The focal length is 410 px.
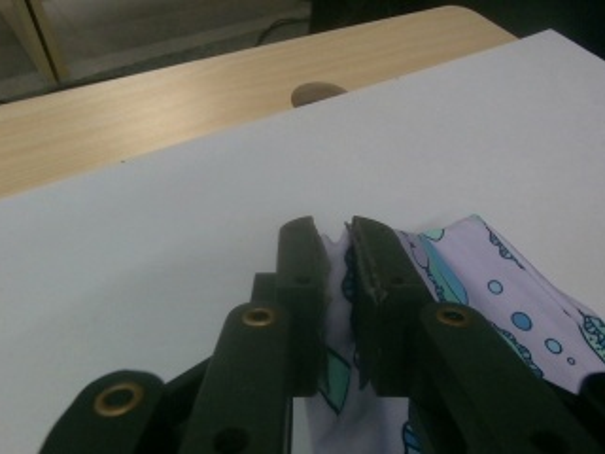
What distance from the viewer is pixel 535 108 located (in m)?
0.300

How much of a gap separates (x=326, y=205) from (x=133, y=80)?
6.99 inches

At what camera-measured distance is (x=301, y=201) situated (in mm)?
212

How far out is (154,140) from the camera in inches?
10.00

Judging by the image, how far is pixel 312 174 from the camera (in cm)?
22.6

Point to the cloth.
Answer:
(479, 284)

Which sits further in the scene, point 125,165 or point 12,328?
point 125,165

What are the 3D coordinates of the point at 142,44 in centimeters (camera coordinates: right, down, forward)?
(-55.7, -63.6, 140.2)

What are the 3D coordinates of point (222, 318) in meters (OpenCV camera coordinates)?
(-0.033, 0.038, 0.168)

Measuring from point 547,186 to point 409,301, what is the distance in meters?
0.218

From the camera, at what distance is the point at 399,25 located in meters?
0.392

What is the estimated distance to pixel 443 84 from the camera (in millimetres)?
302

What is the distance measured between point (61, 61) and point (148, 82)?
1.165 metres

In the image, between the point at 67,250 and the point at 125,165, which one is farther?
the point at 125,165

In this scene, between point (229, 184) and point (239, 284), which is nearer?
point (239, 284)

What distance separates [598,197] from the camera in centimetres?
25.0

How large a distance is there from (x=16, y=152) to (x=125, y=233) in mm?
109

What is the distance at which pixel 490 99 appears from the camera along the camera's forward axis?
299 millimetres
